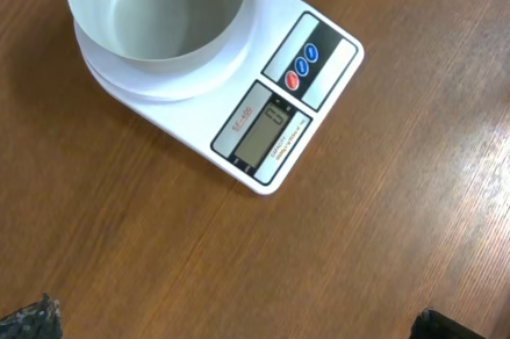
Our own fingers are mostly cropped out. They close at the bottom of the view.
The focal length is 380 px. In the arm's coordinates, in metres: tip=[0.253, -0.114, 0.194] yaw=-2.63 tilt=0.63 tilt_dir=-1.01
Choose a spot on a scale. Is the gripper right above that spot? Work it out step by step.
Scale: at (242, 107)
Going straight down, the gripper lands at: (248, 281)
Gap right in the picture ≈ -0.006 m
Gap up in the picture ≈ 0.134 m
Picture right, in the arm's axes = (cos(yaw), sin(yaw)) = (cos(-2.63), sin(-2.63)) = (-0.872, -0.490)
Picture up, in the arm's axes = (-sin(yaw), cos(yaw)) = (0.490, -0.872)
Move = gap right × picture right + gap up × picture up = -0.006 × (-0.872, -0.490) + 0.134 × (0.490, -0.872) = (0.071, -0.114) m
Target = tip + move = (0.253, -0.114) + (0.071, -0.114) = (0.324, -0.228) m
Distance to move = √(0.071² + (-0.114)²) = 0.134 m
Lined up (within 0.02 m)? 0.134 ≥ 0.02, so no
